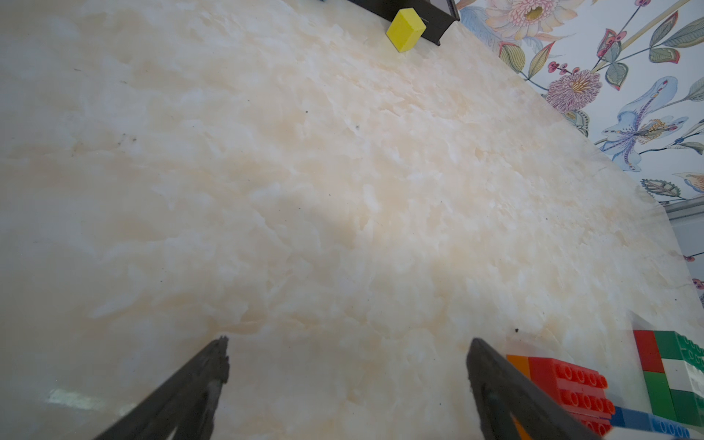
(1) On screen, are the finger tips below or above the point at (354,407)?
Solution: Above
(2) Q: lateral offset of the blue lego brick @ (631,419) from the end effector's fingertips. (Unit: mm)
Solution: Right 268 mm
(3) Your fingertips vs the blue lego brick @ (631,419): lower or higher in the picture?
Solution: Higher
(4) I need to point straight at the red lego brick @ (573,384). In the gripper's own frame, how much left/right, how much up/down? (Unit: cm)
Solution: Right 17.6 cm and down 11.0 cm
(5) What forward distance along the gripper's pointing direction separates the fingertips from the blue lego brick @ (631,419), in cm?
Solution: About 6.4 cm
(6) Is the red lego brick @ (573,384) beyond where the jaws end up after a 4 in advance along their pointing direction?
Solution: No
